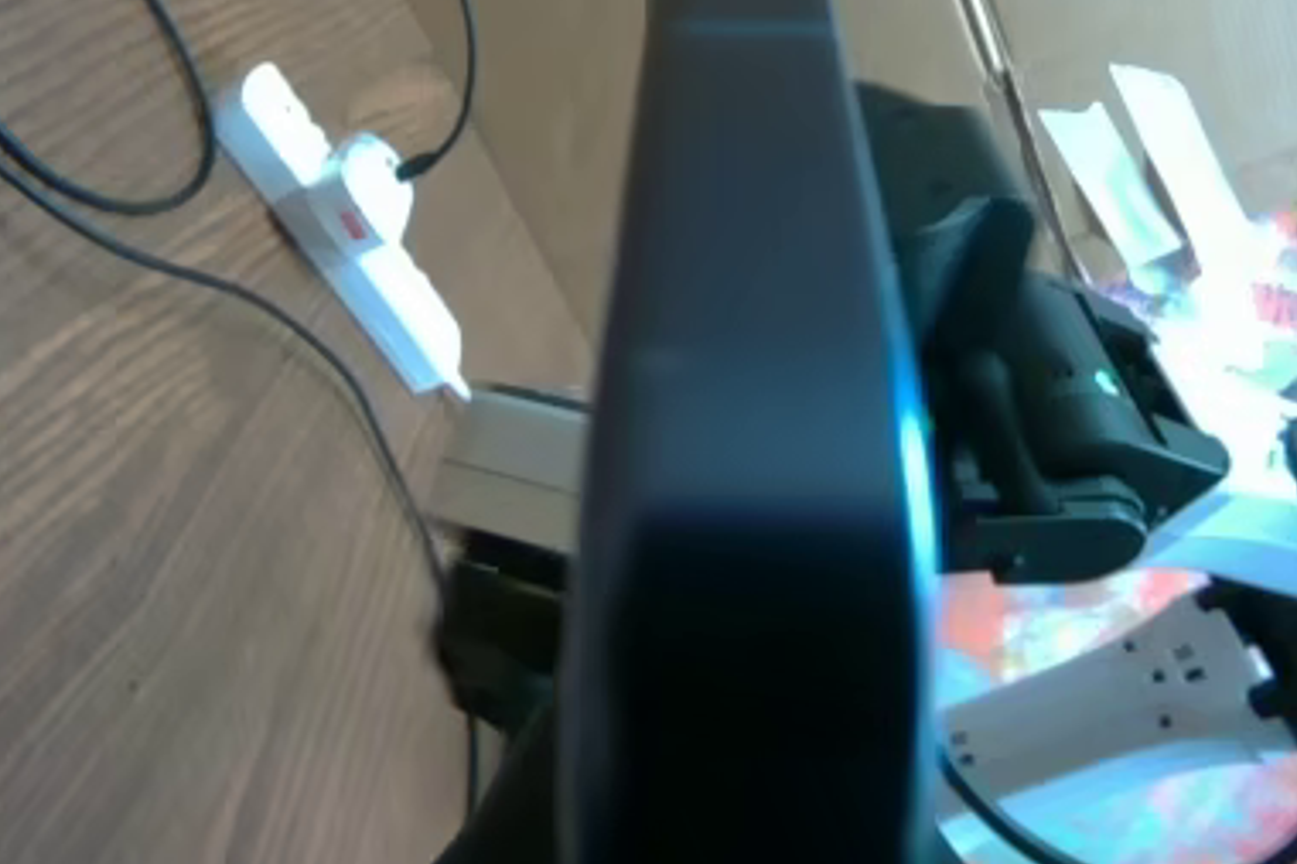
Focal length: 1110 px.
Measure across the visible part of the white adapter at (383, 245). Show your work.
True span ≈ 20.0 cm
Edges: (249, 73), (460, 345)
Span in pixels = √((460 − 249)² + (345 − 73)²) = 344 px
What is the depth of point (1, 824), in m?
0.304
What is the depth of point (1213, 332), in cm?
103.0
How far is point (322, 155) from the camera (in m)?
0.599
